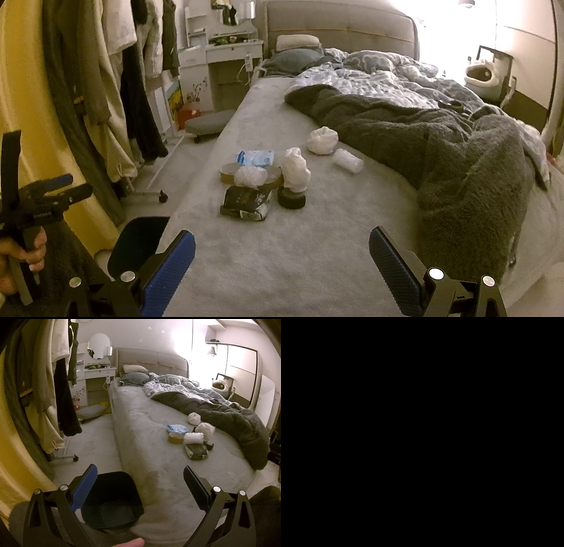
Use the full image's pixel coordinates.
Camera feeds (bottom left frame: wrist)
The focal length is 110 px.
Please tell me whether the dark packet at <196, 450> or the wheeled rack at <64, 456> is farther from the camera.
The wheeled rack
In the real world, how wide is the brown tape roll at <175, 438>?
Approx. 2.1 in
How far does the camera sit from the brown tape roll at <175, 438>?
Approx. 13.3 in
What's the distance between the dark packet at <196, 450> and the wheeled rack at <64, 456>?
Approx. 35.2 in
